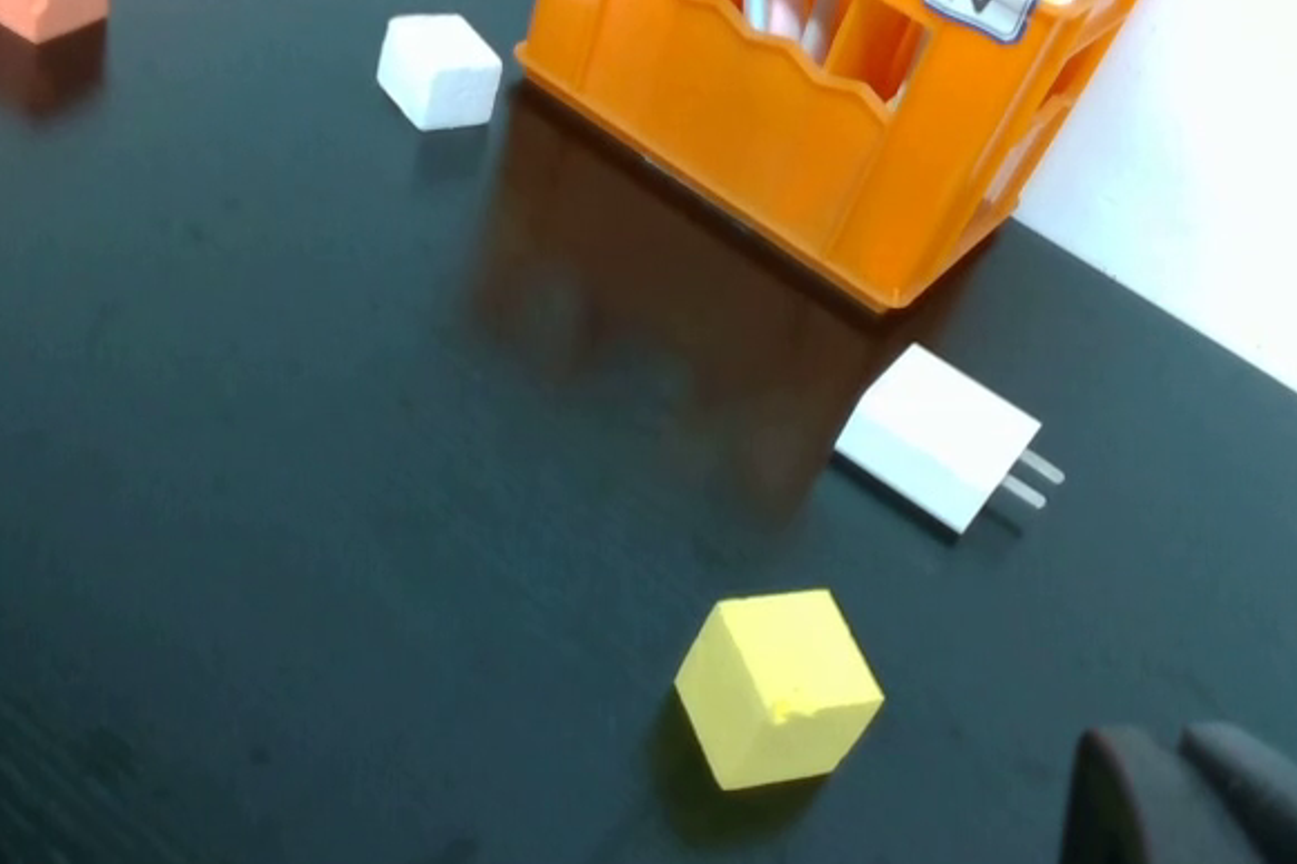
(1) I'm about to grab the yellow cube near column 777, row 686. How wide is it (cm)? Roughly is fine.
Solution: about 5 centimeters
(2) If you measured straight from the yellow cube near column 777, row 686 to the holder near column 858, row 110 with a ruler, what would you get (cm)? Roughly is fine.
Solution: about 24 centimeters
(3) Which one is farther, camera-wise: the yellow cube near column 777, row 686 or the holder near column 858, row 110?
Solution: the holder
